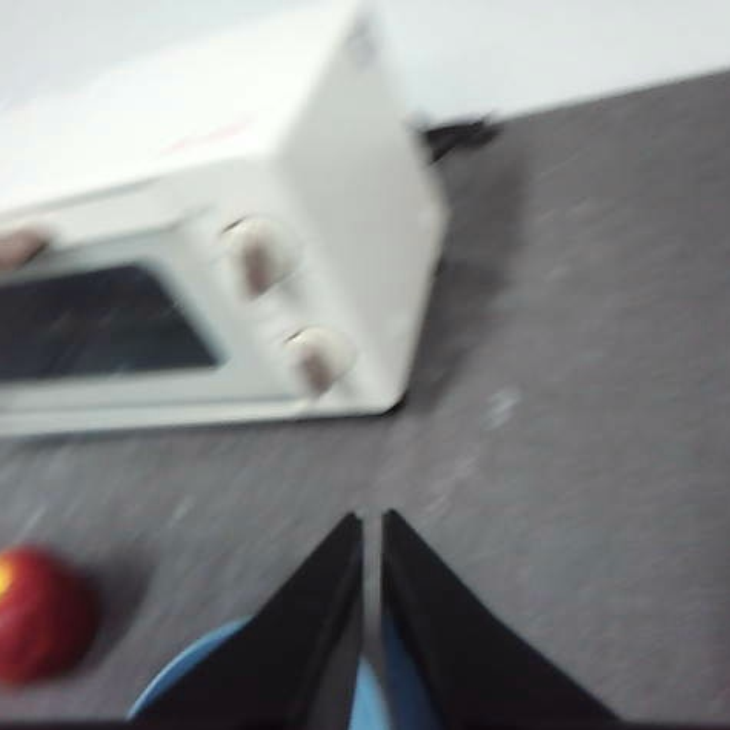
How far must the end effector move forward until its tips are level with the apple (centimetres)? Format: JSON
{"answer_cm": 18.1}
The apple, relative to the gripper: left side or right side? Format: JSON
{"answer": "left"}
